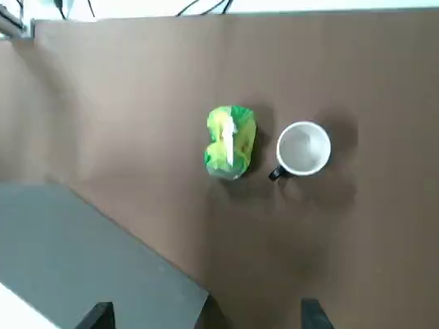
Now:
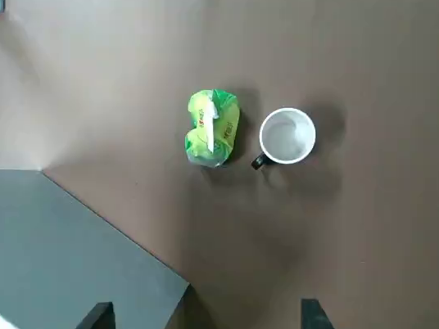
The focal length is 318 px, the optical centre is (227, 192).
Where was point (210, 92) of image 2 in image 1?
[229, 108]
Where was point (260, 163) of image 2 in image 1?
[277, 175]
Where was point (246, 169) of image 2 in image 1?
[262, 181]
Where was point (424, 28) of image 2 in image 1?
[430, 45]
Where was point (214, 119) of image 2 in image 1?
[234, 134]
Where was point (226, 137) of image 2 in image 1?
[244, 150]
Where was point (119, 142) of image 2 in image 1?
[140, 157]
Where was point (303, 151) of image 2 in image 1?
[318, 163]
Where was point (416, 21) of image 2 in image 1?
[422, 39]
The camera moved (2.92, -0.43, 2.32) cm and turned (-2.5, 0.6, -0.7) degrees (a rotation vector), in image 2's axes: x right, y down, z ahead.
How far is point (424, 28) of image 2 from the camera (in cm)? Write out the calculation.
In image 1: (430, 45)
Lens distortion: small
With the camera's turn undone = (430, 45) rotated by (2.5, -0.6, 0.7) degrees = (431, 31)
Shift in x = 431 - 424 = 7 px, too small to triangulate
Estimated depth ≈ 58.5 cm
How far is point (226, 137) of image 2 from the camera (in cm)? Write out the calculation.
In image 1: (244, 150)
Lens distortion: small
With the camera's turn undone = (244, 150) rotated by (2.5, -0.6, 0.7) degrees = (241, 136)
Shift in x = 241 - 226 = 15 px
Pixels from centre = 241 - 227 = 14 px
Depth = (focal length × move right - pixels from centre × move ahead) / shift = (318 × 2.92 - 14 × 2.32) / 15 = (928.56 - 32.48) / 15 = 896.08 / 15 = 59.7 cm
